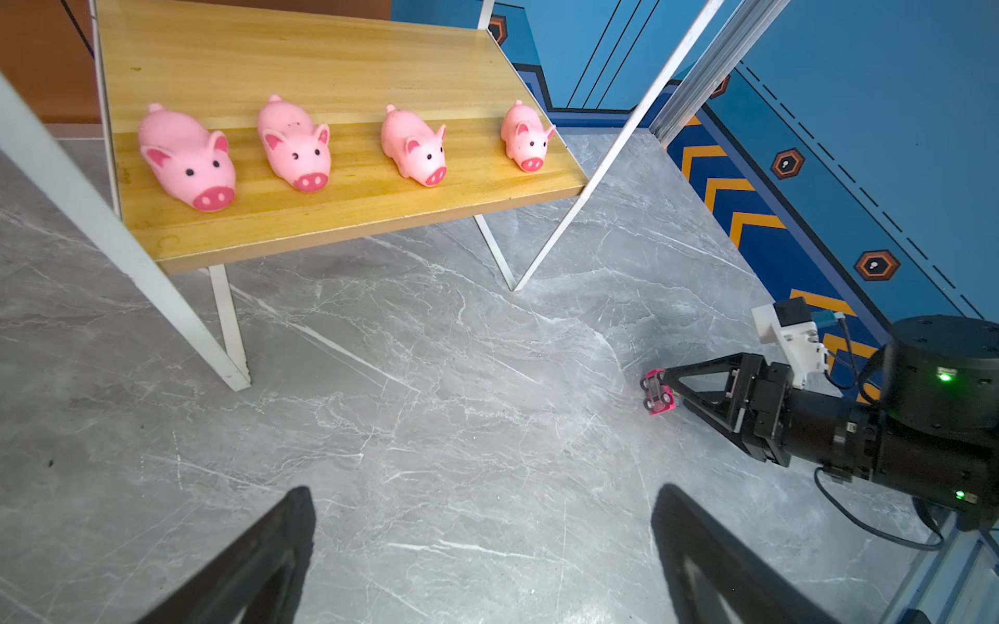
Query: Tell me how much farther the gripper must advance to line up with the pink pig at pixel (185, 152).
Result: 0.111 meters along the approach axis.
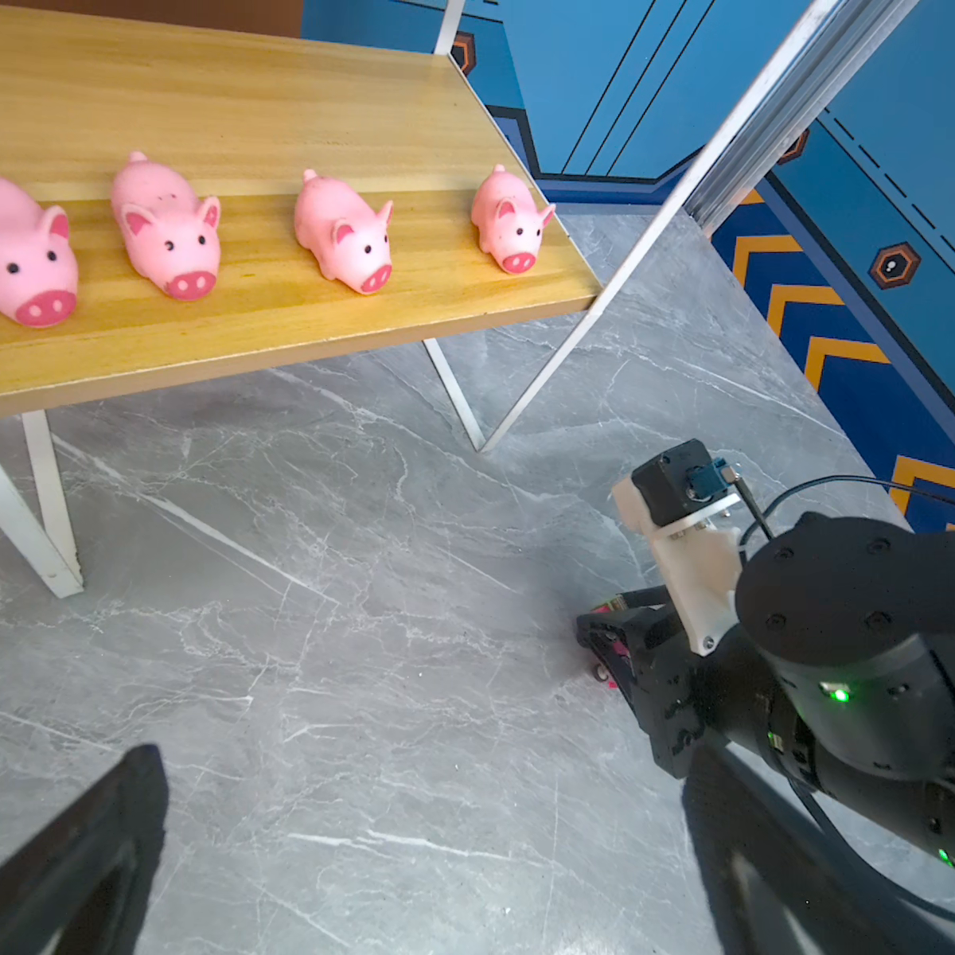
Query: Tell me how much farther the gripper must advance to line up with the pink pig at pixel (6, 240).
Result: 0.112 meters along the approach axis.
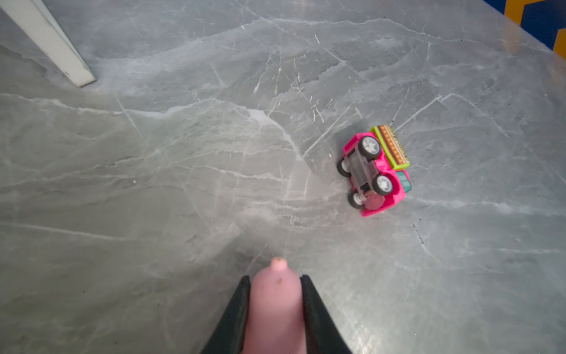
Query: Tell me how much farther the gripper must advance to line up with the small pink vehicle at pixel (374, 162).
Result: 0.045 meters along the approach axis.
